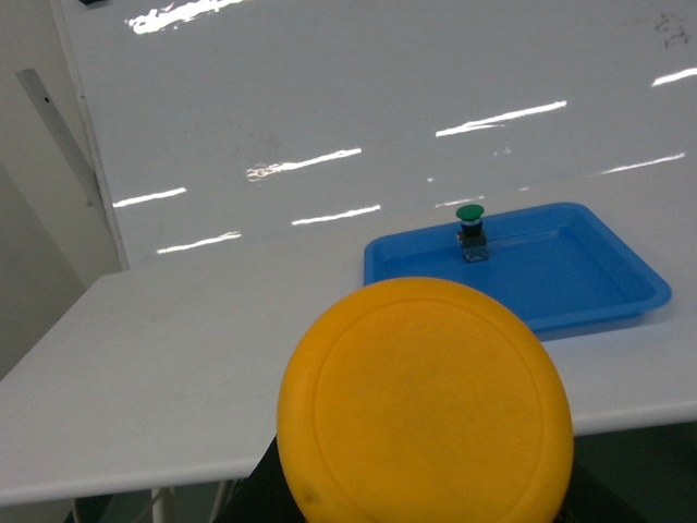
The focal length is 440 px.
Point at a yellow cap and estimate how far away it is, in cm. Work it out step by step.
Location: (425, 408)
Edge pixels: (279, 400), (565, 400)
Size in the image = 565 - 279 = 286 px
Actual size ≈ 4.5 cm
Distance = focal length × actual size / size in the image = 440 × 4.5 / 286 = 6.9 cm
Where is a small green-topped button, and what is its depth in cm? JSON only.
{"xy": [468, 213], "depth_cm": 59.7}
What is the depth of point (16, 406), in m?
0.62
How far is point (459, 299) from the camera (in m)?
0.07
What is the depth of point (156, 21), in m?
0.85
